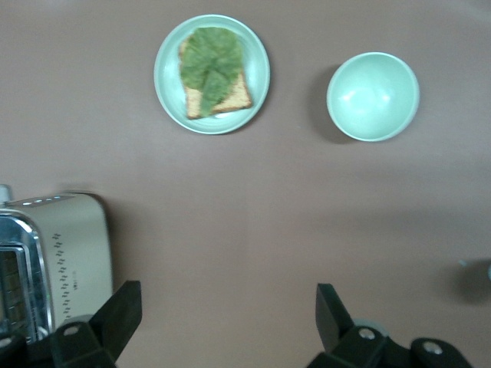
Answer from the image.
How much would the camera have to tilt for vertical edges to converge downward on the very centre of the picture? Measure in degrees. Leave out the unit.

9

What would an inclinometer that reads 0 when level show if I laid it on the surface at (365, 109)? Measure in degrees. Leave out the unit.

7

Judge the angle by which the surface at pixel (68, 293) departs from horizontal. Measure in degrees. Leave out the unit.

89

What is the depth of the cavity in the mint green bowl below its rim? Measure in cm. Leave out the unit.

5

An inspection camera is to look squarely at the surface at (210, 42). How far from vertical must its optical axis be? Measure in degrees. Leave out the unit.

3

